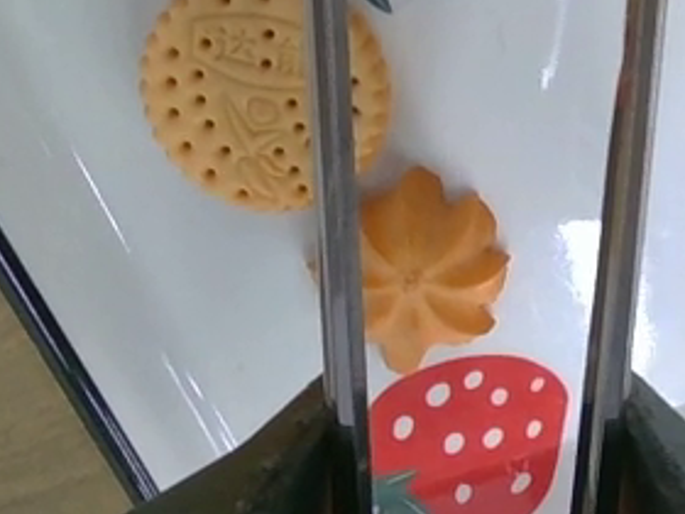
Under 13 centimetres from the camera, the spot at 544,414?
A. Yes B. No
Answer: B
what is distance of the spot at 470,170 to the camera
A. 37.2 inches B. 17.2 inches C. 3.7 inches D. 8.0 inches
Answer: D
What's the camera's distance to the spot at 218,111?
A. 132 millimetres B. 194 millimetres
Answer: B
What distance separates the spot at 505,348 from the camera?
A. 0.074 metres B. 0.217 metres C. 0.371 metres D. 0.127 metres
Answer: B
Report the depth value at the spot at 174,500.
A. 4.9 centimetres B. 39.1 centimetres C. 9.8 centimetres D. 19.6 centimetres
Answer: C
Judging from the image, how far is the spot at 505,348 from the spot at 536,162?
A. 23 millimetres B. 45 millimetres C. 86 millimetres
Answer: B
